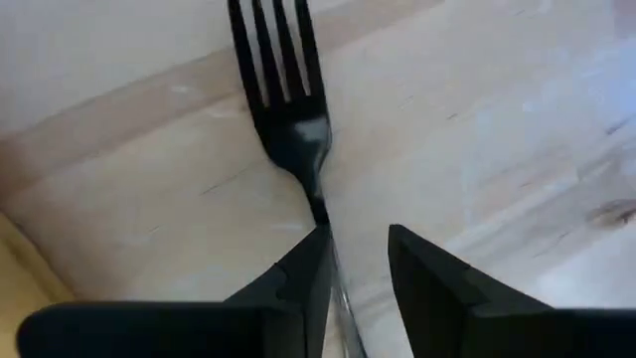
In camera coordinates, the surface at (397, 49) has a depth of 11.4 cm.
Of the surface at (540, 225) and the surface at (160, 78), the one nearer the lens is the surface at (160, 78).
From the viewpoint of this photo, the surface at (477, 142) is 13.0 cm away.
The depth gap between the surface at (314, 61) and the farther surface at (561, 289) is 5.4 cm.
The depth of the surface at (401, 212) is 12.9 cm.
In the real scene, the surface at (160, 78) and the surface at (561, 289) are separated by 20.2 cm, point to point.
